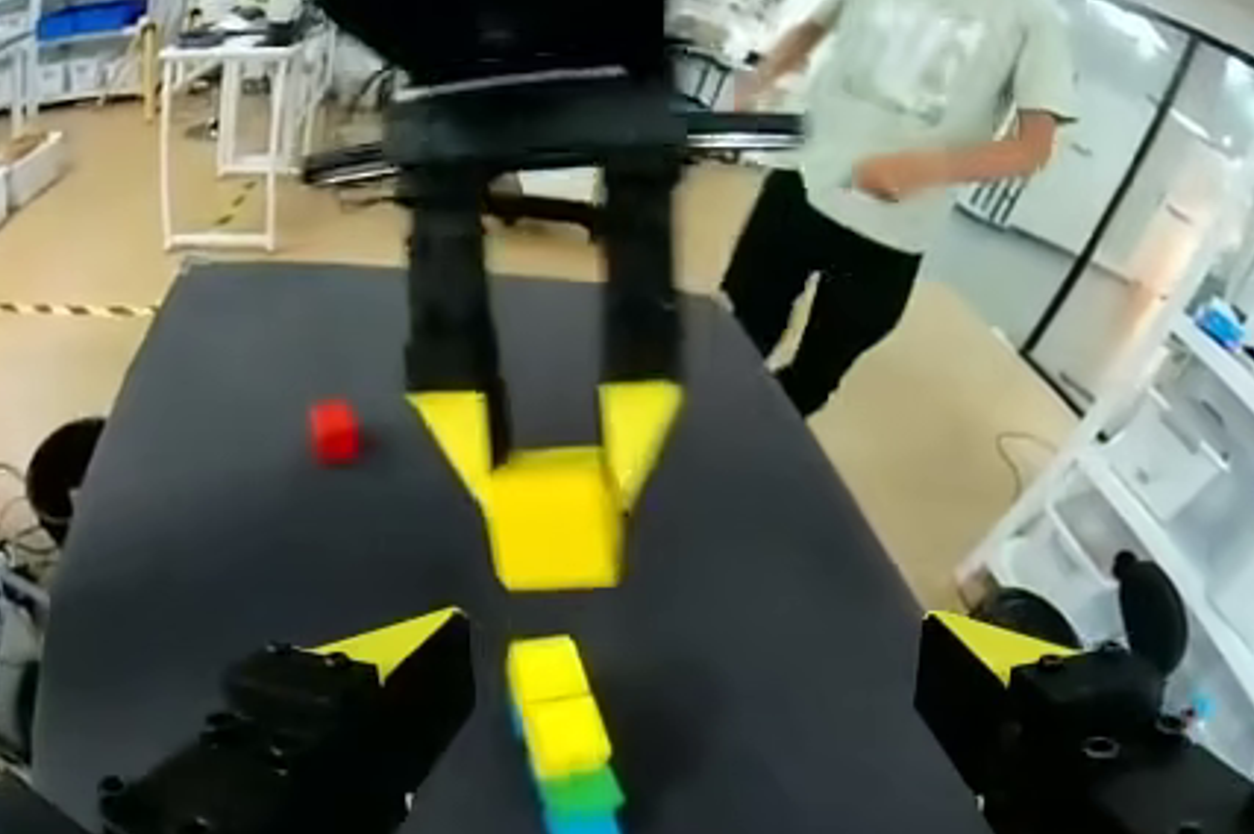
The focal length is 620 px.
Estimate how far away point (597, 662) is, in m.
0.37
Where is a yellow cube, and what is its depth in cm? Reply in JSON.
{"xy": [553, 509], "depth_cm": 15.2}
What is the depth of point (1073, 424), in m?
2.85
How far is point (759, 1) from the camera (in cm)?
339.6
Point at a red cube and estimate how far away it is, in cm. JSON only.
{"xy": [336, 430], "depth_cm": 39.4}
